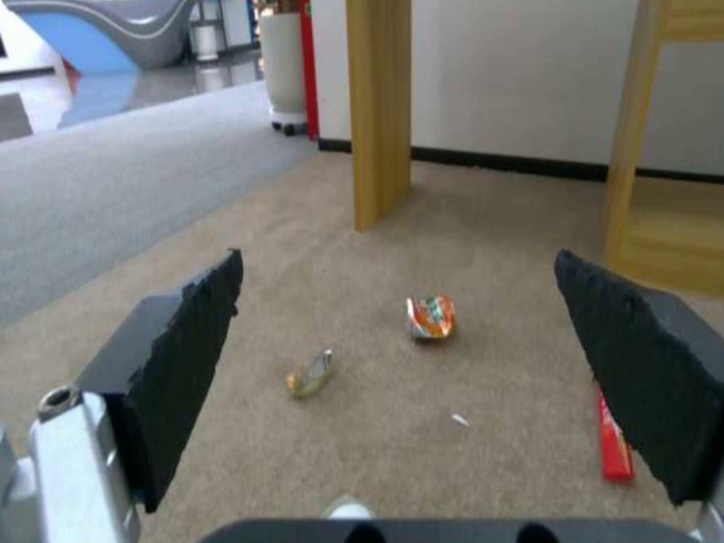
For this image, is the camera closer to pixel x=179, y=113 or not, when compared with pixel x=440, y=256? No
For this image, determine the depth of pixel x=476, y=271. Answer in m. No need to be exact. 1.0 m
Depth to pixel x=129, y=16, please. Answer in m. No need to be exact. 5.7 m
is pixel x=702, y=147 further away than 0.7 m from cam Yes
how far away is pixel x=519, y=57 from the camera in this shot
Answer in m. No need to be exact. 1.4 m
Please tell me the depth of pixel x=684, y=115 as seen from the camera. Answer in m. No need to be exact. 1.3 m
